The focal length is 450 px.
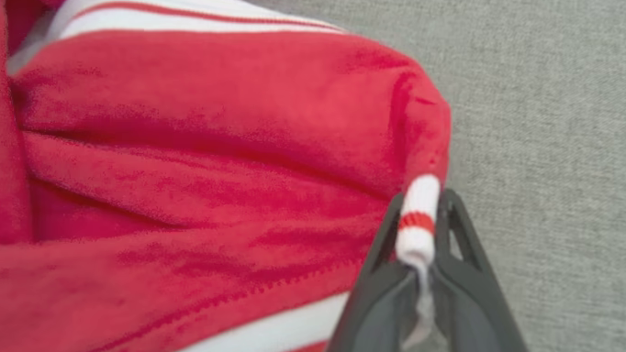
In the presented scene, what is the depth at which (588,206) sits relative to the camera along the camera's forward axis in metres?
0.118

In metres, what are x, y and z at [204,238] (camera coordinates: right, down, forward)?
(-0.025, 0.015, 0.116)

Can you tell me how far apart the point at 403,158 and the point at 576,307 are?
5.9 centimetres

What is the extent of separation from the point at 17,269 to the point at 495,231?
0.376ft

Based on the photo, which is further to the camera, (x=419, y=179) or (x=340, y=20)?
(x=340, y=20)

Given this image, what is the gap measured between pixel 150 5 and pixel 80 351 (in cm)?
10.1

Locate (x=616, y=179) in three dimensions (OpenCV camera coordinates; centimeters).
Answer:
(9.1, 0.1, 12.2)

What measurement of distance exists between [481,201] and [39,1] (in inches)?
6.40

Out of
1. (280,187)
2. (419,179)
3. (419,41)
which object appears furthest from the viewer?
(419,41)

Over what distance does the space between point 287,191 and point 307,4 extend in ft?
0.309

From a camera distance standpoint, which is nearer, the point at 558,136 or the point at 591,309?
the point at 591,309

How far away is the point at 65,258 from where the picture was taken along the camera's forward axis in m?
0.116

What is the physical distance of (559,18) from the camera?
166 mm

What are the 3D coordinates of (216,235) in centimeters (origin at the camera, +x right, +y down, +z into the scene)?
(-2.3, 1.4, 11.6)

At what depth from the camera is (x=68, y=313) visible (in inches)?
4.43

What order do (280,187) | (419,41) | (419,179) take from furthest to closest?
(419,41), (280,187), (419,179)

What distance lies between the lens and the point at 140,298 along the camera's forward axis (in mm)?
113

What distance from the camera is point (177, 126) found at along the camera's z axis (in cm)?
13.2

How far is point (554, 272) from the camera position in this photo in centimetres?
11.0

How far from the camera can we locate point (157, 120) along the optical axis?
0.133 m

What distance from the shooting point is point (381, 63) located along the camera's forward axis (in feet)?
0.427

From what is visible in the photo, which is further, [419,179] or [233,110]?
[233,110]

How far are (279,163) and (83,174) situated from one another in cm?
5.1
